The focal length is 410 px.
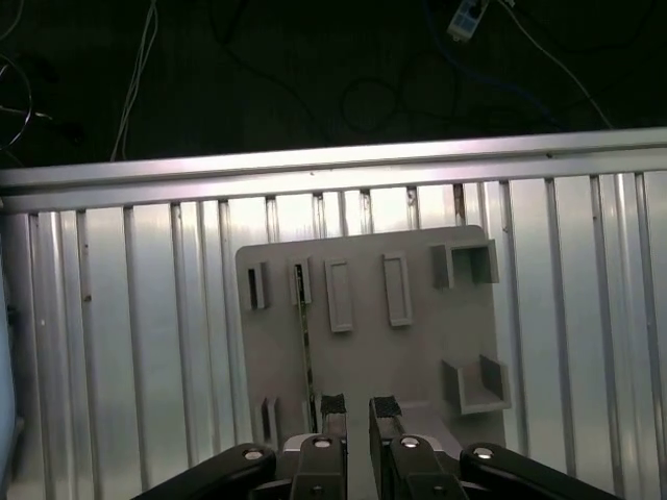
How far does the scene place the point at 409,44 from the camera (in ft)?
3.934

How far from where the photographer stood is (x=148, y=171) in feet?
1.126

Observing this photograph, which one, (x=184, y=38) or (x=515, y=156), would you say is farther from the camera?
(x=184, y=38)

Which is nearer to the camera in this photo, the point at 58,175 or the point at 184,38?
the point at 58,175

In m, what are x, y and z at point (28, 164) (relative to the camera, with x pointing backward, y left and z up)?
(-1.163, 0.870, 0.260)

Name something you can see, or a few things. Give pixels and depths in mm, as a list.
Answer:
- grey tray (417, 355): 339 mm

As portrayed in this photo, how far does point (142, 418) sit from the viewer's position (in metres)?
0.342

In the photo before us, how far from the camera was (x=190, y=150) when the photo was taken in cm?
118.0

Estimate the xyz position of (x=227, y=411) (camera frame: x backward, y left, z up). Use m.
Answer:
(-0.344, 0.088, -0.131)

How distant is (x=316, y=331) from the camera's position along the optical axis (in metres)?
0.338

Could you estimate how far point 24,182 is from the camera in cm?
33.9

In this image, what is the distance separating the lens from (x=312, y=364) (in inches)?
13.29

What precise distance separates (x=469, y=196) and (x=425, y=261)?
0.069 m

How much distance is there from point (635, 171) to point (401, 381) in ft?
0.890

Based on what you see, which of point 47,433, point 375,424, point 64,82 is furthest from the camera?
point 64,82

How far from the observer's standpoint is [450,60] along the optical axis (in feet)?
3.947

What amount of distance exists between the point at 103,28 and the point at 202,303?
4.046ft

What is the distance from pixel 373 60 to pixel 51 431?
3.836 feet
